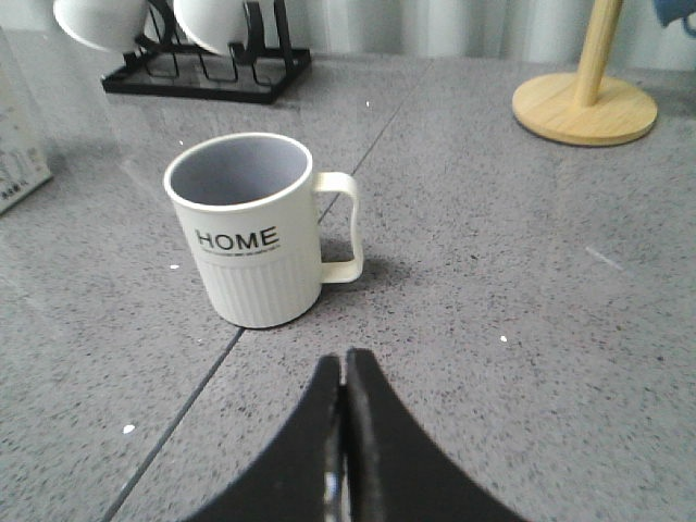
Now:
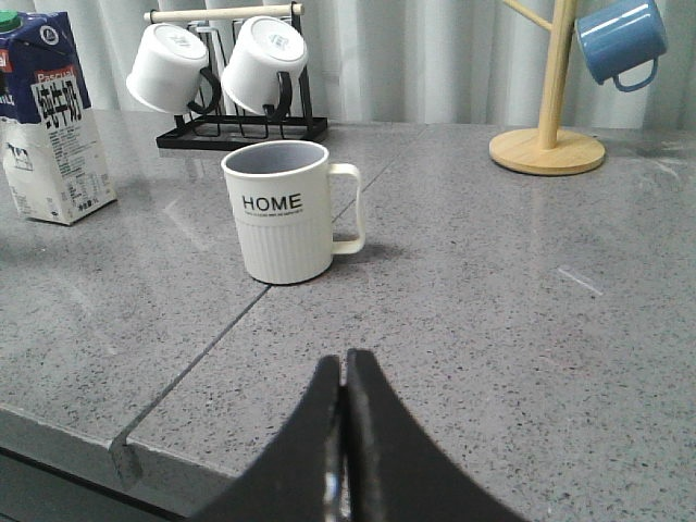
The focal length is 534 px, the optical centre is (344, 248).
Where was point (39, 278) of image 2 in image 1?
out of view
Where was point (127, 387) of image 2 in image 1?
[56, 510]
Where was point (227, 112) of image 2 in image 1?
[188, 40]
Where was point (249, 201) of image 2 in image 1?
[206, 237]
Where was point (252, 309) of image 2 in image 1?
[220, 370]
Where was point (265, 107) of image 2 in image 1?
[232, 46]
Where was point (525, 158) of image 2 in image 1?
[560, 121]
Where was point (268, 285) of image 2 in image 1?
[240, 329]
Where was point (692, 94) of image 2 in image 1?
out of view
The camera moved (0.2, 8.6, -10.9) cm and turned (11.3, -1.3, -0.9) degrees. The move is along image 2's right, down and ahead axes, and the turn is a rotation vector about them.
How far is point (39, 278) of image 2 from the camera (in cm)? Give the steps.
In image 1: out of view, so can't triangulate
Estimated depth ~ 47.8 cm
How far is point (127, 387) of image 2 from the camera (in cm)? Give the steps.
In image 1: (56, 510)
Lens distortion: small
Without the rotation = (56, 510) rotated by (-11.3, 1.3, 0.9) degrees = (30, 647)
Disparity in y = 647 - 387 = 260 px
Pixels from centre = 647 - 248 = 399 px
Depth = (focal length * move down - pixels from centre * move ahead) / disparity = (534 * 8.6 - 399 * (-10.9)) / 260 = (4592.4 - (-4349.1)) / 260 = 8941.5 / 260 = 34.4 cm
